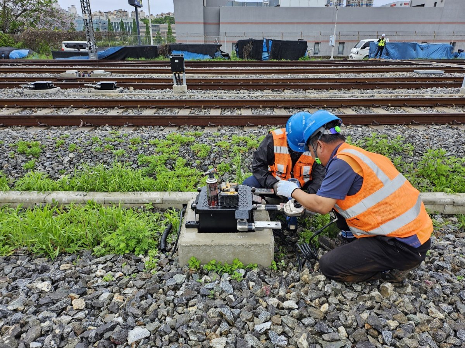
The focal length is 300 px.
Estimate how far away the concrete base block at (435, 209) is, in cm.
402.3
